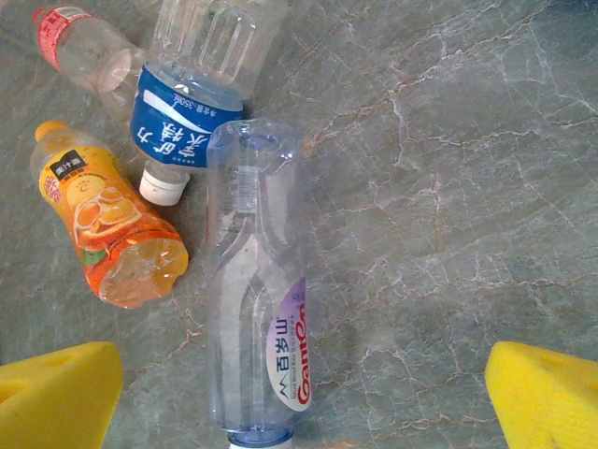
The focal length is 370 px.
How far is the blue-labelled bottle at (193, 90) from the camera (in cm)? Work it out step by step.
Actual size ≈ 6.4 cm
Edge pixels: (142, 69), (242, 111)
Size in pixels = sqrt((242 - 142)^2 + (111 - 69)^2) = 108 px
Distance = focal length * actual size / size in pixels = 370 * 6.4 / 108 = 21.9 cm
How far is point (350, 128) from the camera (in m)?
0.216
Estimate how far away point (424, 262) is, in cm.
18.4
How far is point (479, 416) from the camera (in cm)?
16.2
